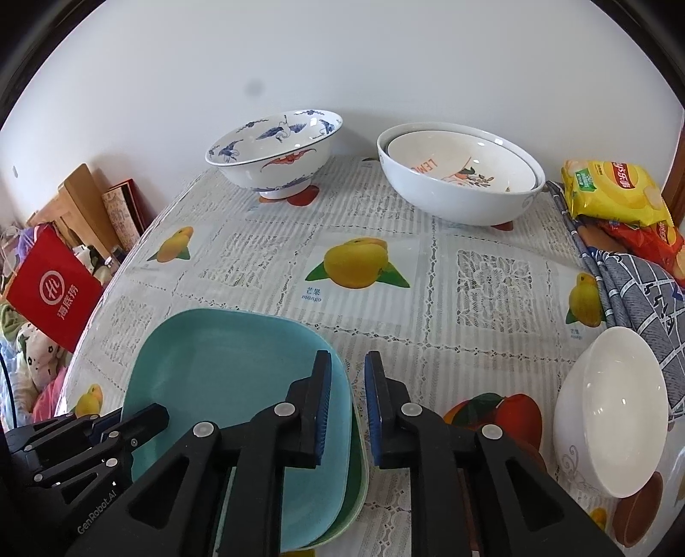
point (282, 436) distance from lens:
7 cm
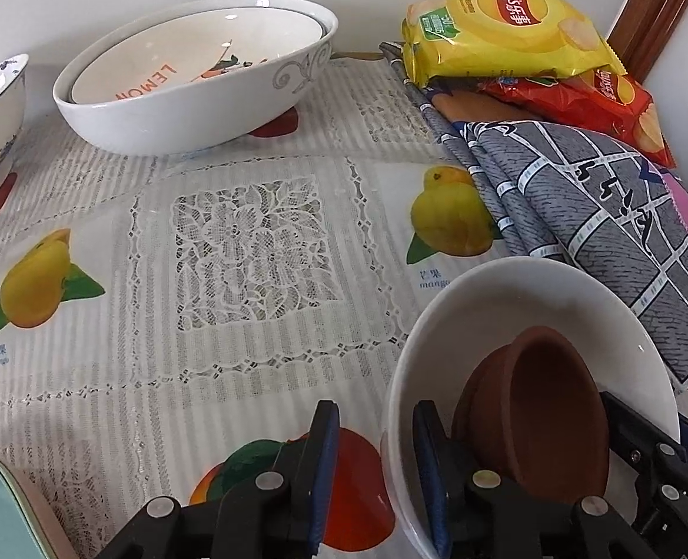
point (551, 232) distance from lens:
17 cm
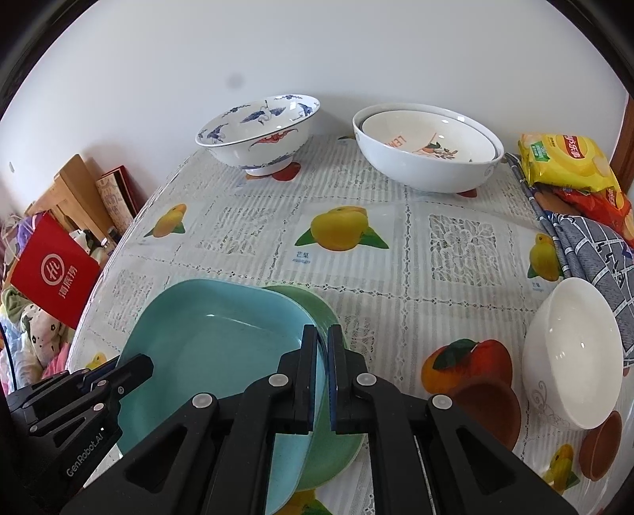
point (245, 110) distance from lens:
33 cm
